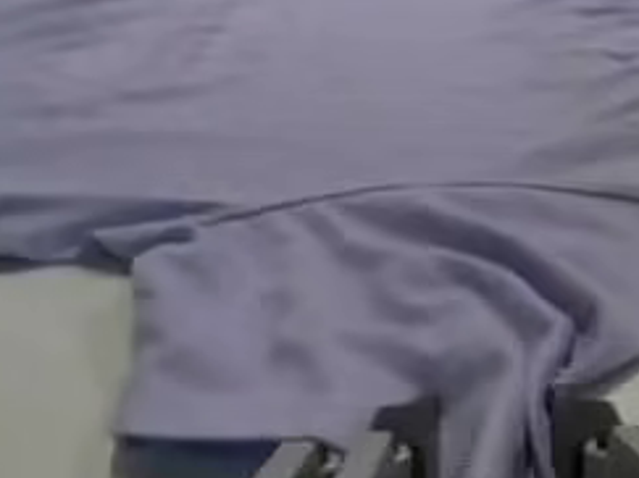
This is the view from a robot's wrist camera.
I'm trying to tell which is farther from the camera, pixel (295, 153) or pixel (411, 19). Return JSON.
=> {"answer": "pixel (411, 19)"}
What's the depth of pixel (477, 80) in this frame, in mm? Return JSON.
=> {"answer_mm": 385}
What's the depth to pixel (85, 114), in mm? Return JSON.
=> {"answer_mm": 402}
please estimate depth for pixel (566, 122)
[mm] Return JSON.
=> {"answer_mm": 343}
